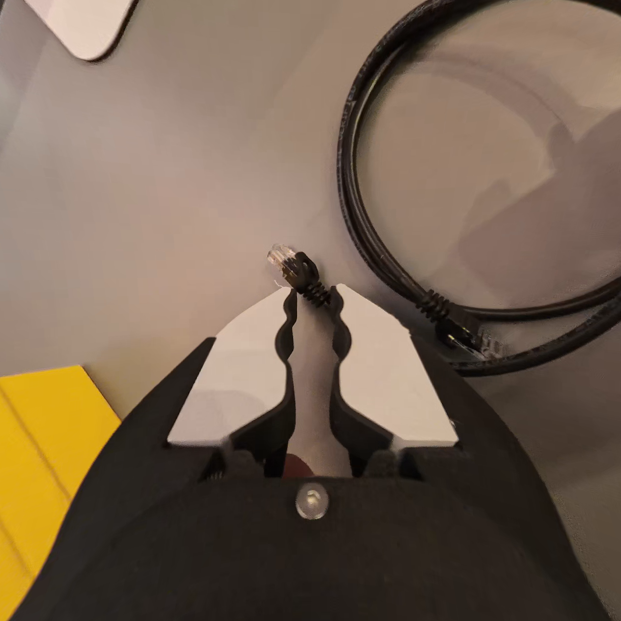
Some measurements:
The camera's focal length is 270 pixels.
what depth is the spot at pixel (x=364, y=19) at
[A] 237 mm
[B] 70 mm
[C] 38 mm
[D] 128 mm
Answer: D
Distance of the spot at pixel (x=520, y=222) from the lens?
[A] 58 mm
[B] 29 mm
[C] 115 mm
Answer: C
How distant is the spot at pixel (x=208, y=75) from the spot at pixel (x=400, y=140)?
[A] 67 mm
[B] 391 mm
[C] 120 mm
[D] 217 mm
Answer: C
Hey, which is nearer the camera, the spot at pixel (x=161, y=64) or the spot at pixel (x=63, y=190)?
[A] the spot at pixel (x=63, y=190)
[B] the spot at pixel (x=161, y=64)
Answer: B
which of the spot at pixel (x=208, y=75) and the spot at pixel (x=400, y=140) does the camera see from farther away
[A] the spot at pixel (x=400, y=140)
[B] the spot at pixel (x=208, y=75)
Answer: B
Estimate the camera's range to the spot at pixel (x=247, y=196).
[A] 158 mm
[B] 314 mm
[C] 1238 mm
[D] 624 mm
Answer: A
